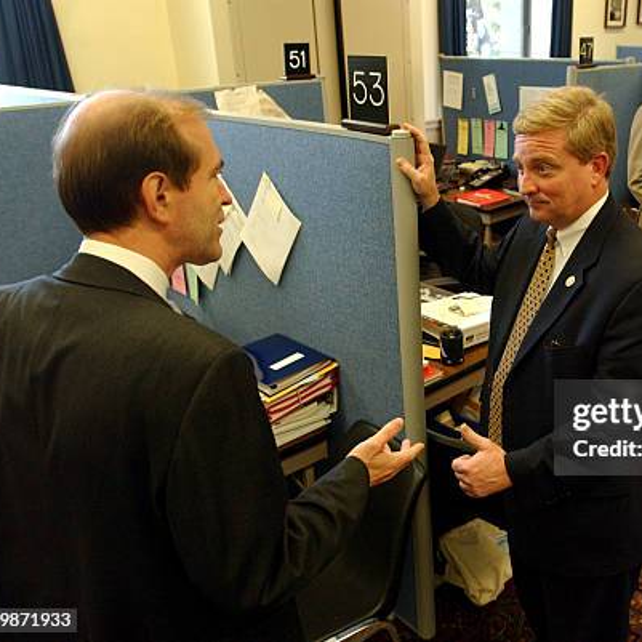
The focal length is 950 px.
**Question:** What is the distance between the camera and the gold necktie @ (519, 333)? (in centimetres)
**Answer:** That's 209.3 cm.

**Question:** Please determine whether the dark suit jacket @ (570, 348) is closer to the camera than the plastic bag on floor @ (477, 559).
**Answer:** yes

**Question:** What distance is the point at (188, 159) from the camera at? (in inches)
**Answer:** Somewhere near 62.4 in.

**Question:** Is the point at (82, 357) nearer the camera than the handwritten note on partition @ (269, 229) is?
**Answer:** yes

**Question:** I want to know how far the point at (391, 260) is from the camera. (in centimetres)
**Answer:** Its depth is about 207.1 cm.

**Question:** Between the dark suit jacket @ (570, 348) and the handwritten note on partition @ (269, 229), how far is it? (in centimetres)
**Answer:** Somewhere around 84.8 cm.

